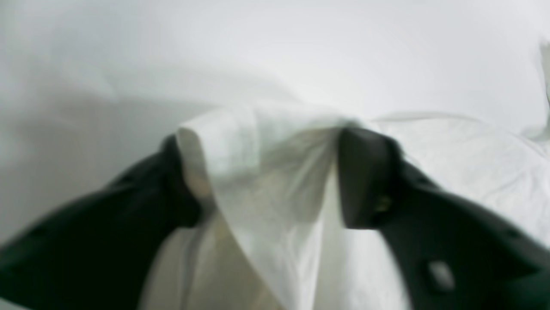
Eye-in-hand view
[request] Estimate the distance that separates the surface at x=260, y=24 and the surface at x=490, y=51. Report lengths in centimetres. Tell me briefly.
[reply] From the surface at x=260, y=24 to the surface at x=490, y=51 it is 18 centimetres.
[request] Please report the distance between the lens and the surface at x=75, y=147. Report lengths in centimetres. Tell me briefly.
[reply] From the viewpoint of this photo, the surface at x=75, y=147 is 9 centimetres away.
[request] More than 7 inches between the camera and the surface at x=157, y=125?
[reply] No
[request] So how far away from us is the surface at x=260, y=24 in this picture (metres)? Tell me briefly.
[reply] Along the camera's viewing axis, the surface at x=260, y=24 is 0.12 metres out.
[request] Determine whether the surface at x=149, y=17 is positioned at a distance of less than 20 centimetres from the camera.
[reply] Yes
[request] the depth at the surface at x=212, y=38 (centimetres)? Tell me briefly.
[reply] The surface at x=212, y=38 is at a depth of 11 centimetres.
